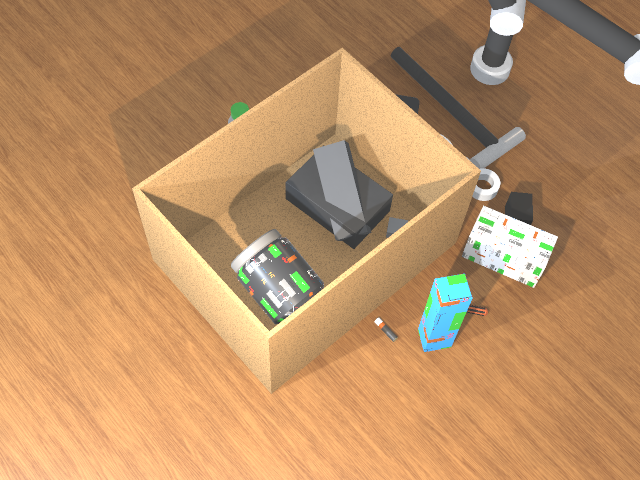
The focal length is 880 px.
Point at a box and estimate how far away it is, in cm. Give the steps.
Position in the image: (509, 246)
Edge pixels: (472, 230), (547, 262)
Size in pixels = sqrt((547 - 472)**2 + (262 - 230)**2) = 82 px
Real size ~ 12.5 cm
Depth = focal length * real size / size in pixels = 880 * 12.5 / 82 = 134.1 cm
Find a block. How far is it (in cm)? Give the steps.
Position in the image: (520, 207)
Edge pixels: (505, 208), (532, 208)
Size in pixels = 532 - 505 = 27 px
Real size ~ 4.4 cm
Depth = focal length * real size / size in pixels = 880 * 4.4 / 27 = 143.4 cm
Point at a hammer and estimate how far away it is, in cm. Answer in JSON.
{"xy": [461, 113], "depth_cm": 157.0}
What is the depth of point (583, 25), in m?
1.406
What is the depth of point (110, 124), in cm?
156.4
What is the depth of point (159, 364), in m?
1.353
